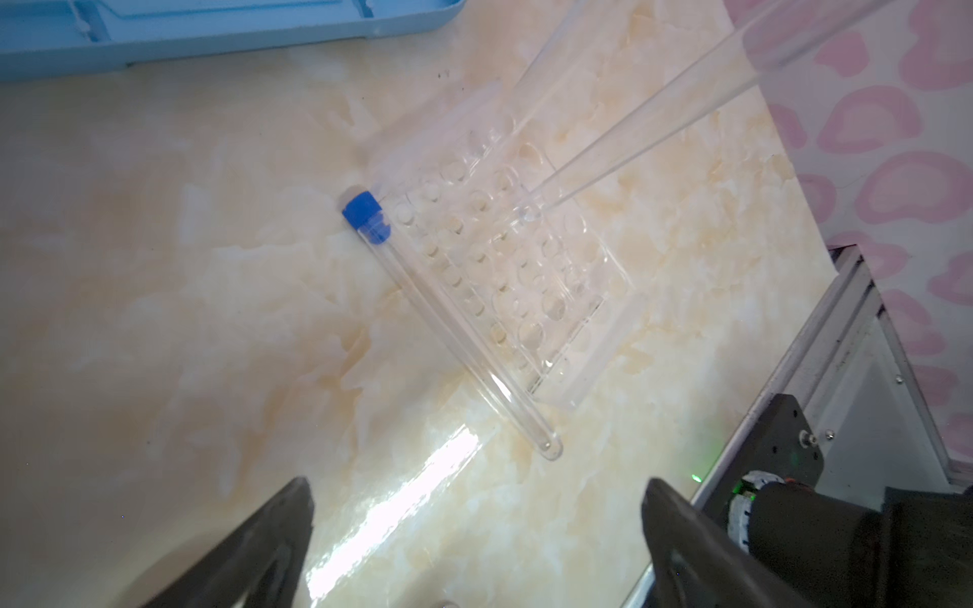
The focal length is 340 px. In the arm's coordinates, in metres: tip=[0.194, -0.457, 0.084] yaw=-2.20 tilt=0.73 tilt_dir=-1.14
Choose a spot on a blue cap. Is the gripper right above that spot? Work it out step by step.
Blue cap: pixel (363, 207)
Spot straight below the gripper: (407, 441)
Offset right in the picture ≈ -0.026 m
Offset up in the picture ≈ 0.100 m
Picture right, in the arm's axes = (cos(yaw), sin(yaw)) = (cos(-2.20), sin(-2.20)) = (-0.589, -0.808)
Picture up, in the arm's axes = (-sin(yaw), cos(yaw)) = (0.808, -0.589)
Move = offset right × picture right + offset up × picture up = -0.026 × (-0.589, -0.808) + 0.100 × (0.808, -0.589) = (0.096, -0.038) m
New position = tip + move = (0.194, -0.457) + (0.096, -0.038) = (0.290, -0.495) m
Distance to move = √(0.096² + (-0.038)²) = 0.103 m
Lined up (within 0.02 m)? 0.103 ≥ 0.02, so no
